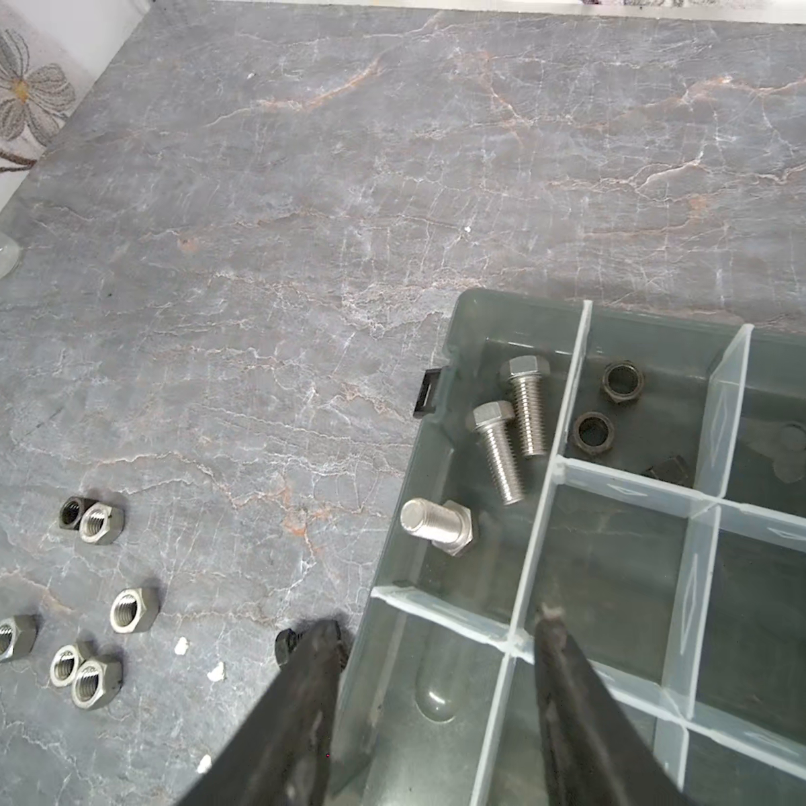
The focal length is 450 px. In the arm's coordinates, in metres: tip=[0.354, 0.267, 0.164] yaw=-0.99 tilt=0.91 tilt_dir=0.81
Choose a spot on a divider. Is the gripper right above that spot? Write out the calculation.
Divider: pixel (546, 489)
Where the gripper would land: (496, 629)
Error right in the picture ≈ 0.025 m
Error up in the picture ≈ 0.051 m
Picture right, in the arm's axes = (cos(yaw), sin(yaw)) = (cos(-0.99), sin(-0.99)) = (0.549, -0.836)
Picture up, in the arm's axes = (-sin(yaw), cos(yaw)) = (0.836, 0.549)
Move = error right · picture right + error up · picture up = 0.025 · (0.549, -0.836) + 0.051 · (0.836, 0.549) = (0.056, 0.007) m
New position = tip + move = (0.354, 0.267) + (0.056, 0.007) = (0.410, 0.274) m
Distance to move = √(0.056² + 0.007²) = 0.056 m
Lined up (within 0.02 m)? 0.056 ≥ 0.02, so no
